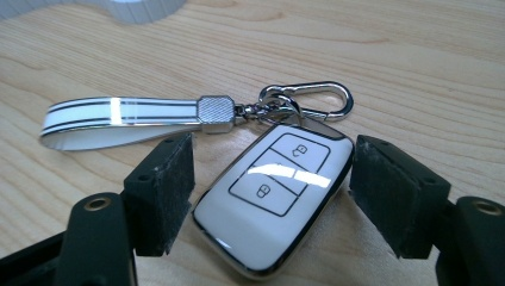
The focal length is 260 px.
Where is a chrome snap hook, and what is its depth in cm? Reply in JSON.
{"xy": [330, 86], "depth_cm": 13.3}
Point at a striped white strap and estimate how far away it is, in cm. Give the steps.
Location: (100, 122)
Opposite edges: (43, 128), (233, 107)
Apparent size = √((233 - 43)² + (128 - 107)²) = 191 px
True size ≈ 8.8 cm
Depth = focal length × true size / apparent size = 260 × 8.8 / 191 = 12.0 cm
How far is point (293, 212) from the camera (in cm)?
9.2
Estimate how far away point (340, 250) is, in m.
0.100
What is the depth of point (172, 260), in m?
0.103
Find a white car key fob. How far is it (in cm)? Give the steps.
Location: (256, 211)
Opposite edges: (222, 253), (332, 128)
Apparent size = √((332 - 222)² + (253 - 128)²) = 167 px
True size ≈ 6.2 cm
Depth = focal length × true size / apparent size = 260 × 6.2 / 167 = 9.7 cm
